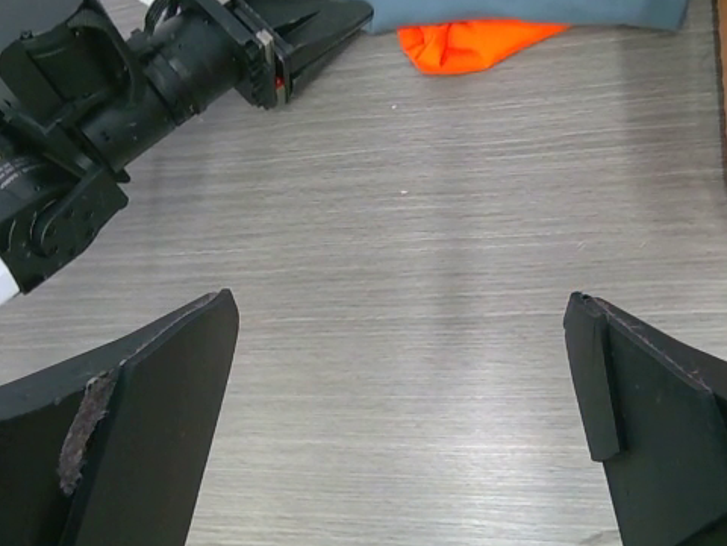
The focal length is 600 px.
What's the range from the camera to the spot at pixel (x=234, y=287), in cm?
Measured from the camera, the spot at pixel (x=234, y=287) is 44.4 centimetres away.
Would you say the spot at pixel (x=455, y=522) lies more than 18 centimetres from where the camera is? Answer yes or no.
Yes.
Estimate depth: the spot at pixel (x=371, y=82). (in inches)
The spot at pixel (x=371, y=82) sits 16.9 inches from the camera.
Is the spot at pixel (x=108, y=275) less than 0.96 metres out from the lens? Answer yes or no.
Yes.
